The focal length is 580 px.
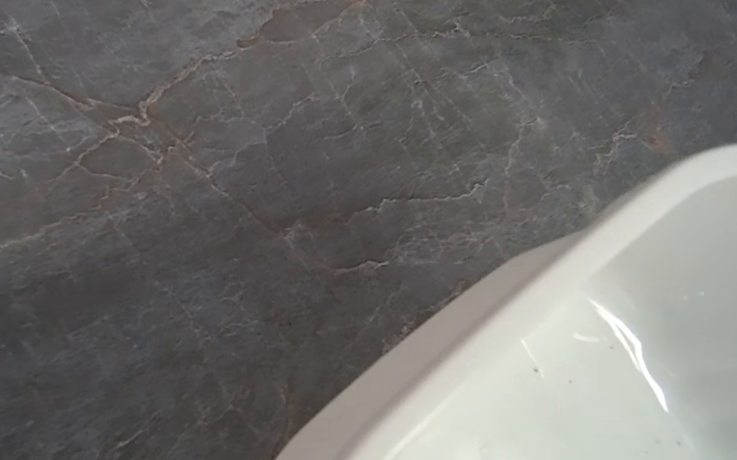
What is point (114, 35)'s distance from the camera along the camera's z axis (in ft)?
0.680

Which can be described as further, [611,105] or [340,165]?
[611,105]

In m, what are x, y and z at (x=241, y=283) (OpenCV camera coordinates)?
(-0.044, 0.017, 0.193)

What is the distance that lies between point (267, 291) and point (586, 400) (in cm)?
10.2

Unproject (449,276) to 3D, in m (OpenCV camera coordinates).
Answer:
(0.029, 0.018, 0.238)

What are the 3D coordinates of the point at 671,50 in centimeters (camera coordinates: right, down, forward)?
(17.3, -9.7, 39.3)

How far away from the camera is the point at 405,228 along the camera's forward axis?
0.237 metres

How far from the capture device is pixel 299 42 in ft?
0.821

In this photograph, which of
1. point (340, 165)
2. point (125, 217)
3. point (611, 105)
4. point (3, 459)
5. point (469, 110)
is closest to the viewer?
point (3, 459)

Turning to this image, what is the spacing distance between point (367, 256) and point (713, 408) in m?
0.113

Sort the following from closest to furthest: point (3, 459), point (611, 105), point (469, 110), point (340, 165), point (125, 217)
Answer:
point (3, 459) < point (125, 217) < point (340, 165) < point (469, 110) < point (611, 105)

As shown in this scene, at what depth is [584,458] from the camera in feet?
0.592

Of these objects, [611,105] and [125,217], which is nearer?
[125,217]

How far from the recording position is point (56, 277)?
163 mm

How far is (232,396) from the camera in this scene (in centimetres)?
17.6

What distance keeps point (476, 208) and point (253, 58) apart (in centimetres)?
10.9

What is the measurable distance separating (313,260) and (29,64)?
11.7cm

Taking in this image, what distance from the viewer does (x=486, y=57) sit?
1.002 feet

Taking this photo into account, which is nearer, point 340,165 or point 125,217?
point 125,217

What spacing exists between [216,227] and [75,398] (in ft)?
0.231

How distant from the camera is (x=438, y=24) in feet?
0.980

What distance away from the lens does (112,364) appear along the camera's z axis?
0.162 metres

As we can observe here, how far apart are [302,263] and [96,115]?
8.7 centimetres
